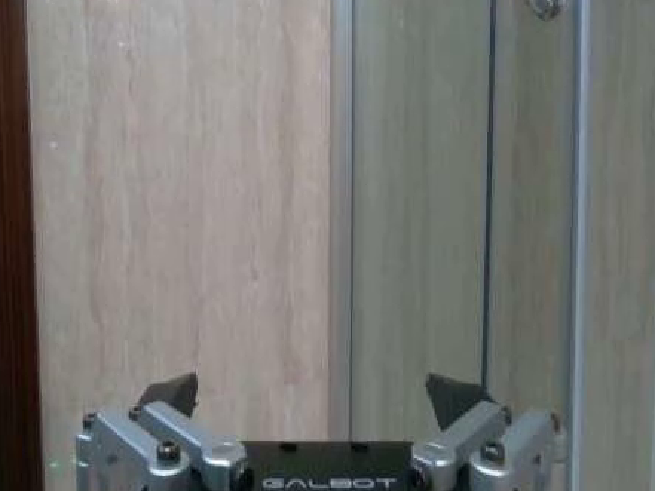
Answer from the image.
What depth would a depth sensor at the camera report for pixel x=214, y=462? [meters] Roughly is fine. 0.13 meters
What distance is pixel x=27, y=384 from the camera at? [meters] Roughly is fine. 0.72 meters
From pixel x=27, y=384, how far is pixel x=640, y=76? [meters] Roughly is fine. 1.35 meters
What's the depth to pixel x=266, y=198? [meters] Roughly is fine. 0.86 meters
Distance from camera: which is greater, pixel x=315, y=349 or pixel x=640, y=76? pixel x=640, y=76
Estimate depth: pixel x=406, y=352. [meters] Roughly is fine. 0.89 meters
